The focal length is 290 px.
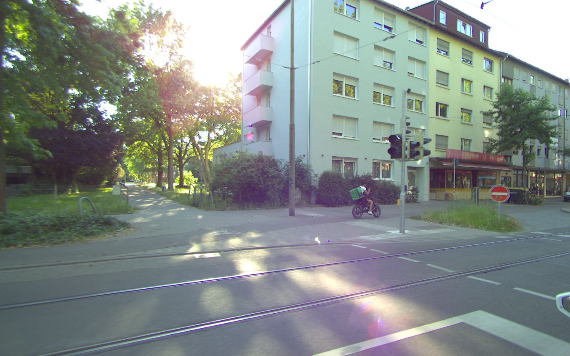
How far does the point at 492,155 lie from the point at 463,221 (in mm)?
23614

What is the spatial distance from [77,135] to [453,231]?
24465 millimetres

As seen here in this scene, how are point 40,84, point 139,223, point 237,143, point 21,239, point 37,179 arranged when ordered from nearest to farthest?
point 21,239
point 40,84
point 139,223
point 37,179
point 237,143

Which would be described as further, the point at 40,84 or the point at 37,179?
the point at 37,179

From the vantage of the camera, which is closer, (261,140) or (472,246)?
(472,246)

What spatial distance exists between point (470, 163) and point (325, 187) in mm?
17414

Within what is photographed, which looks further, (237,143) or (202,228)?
(237,143)

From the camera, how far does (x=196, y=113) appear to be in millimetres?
35630

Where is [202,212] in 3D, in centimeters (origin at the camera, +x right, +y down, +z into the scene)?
(-378, 139, 1308)

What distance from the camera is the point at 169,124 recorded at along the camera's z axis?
1409 inches

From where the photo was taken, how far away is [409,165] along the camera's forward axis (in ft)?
84.3

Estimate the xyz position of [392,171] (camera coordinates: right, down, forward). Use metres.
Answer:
(8.41, -0.65, 23.38)

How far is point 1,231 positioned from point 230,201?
10.2 metres

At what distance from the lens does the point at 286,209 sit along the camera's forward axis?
15.1 m

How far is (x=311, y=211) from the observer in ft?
47.1

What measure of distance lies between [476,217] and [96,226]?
13.5 metres

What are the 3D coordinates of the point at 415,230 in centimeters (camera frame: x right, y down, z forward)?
(416, 158, 951)

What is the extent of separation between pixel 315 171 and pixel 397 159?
9914 mm

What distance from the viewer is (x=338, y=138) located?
20.6 meters

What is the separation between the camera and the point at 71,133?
22431 millimetres

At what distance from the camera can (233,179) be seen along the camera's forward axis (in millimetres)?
15761

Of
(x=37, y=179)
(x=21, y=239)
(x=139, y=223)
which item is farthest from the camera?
(x=37, y=179)

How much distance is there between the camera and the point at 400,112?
9425mm
